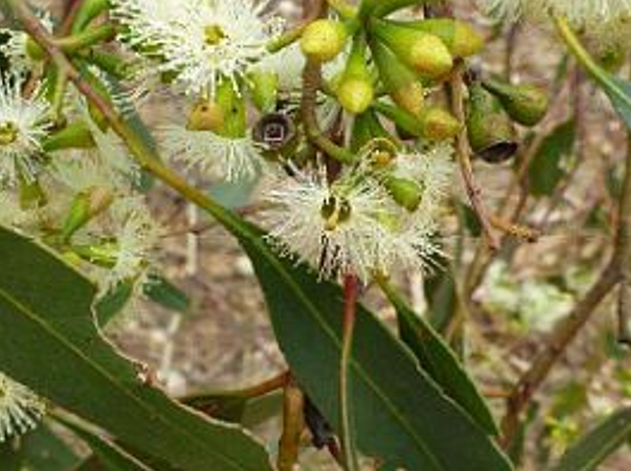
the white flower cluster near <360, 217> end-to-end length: 31 millimeters
